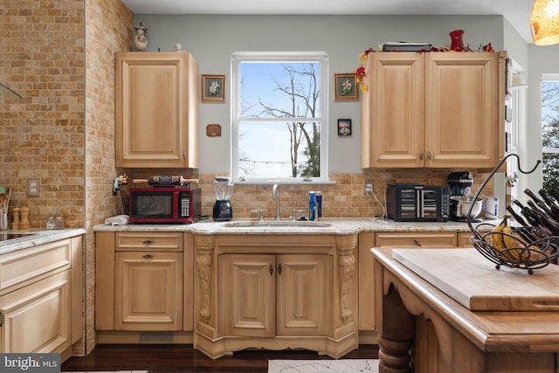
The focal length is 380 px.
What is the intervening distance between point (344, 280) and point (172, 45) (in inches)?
103

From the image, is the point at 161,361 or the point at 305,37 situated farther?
the point at 305,37

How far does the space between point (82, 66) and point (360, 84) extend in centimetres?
226

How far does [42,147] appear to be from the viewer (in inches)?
109

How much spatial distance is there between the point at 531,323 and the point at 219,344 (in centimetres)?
243

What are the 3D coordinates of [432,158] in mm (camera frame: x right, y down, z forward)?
(1290, -235, 3234)

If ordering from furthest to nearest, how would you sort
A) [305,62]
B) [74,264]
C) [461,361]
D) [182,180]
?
[305,62] > [182,180] > [74,264] > [461,361]

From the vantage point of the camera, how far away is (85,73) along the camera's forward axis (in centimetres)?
278

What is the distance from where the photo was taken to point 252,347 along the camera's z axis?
9.27 ft

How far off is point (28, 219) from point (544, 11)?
3.33 metres

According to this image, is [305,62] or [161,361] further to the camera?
[305,62]

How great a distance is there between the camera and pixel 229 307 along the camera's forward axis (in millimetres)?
2826

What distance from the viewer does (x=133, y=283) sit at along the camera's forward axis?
2.92m

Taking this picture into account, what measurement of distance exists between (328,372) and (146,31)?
3.23 m

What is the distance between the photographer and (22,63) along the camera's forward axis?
2.74 m

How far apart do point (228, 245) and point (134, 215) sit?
0.88 metres

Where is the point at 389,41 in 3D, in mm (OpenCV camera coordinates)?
(1031, -1353, 3588)

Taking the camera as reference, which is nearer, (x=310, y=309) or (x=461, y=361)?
(x=461, y=361)

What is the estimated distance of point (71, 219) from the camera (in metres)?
2.78

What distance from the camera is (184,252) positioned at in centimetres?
292

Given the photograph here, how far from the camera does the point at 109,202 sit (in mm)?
3182

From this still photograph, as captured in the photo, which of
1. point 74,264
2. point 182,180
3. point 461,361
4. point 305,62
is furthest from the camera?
point 305,62

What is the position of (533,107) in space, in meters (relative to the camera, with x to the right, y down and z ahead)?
(2.83, -0.89, 4.29)
